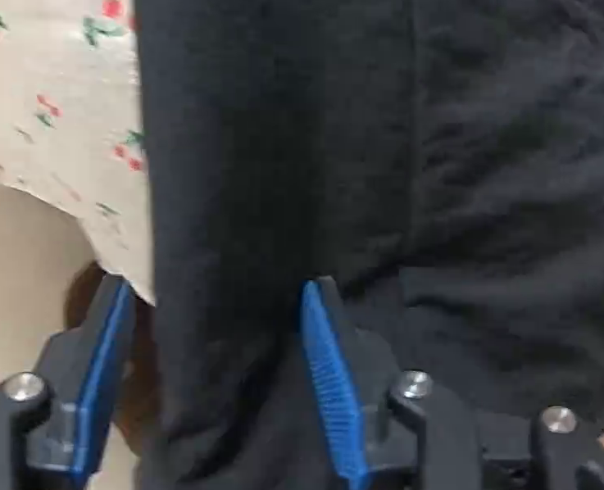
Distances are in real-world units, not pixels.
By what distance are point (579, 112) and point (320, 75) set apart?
0.12m

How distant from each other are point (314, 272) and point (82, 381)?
0.06 meters

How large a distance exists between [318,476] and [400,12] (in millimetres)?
127

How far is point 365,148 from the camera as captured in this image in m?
0.13

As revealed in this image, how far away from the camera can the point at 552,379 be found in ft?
0.53

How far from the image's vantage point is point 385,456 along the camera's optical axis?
7.3cm

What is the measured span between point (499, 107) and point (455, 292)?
0.06 metres

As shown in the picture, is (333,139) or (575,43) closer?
(333,139)

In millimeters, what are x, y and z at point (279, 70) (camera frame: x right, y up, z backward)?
(-5, 41, -113)

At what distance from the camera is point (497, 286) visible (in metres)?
0.15

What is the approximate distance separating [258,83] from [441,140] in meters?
0.06

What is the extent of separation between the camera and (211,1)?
0.336 ft

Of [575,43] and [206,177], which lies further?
[575,43]

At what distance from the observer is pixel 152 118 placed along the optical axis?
0.10 meters

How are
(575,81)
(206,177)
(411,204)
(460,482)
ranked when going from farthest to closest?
(575,81) > (411,204) > (206,177) > (460,482)

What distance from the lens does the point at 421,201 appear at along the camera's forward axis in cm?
13.8

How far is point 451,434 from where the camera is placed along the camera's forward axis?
0.07m

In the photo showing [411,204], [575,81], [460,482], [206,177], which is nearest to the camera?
[460,482]

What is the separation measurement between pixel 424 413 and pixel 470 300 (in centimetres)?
7.4

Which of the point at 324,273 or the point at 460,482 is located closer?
the point at 460,482

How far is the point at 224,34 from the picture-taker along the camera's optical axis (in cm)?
10.5

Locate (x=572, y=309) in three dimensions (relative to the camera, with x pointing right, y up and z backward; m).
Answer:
(0.096, -0.025, -0.159)

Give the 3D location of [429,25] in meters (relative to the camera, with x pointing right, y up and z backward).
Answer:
(0.040, 0.064, -0.139)
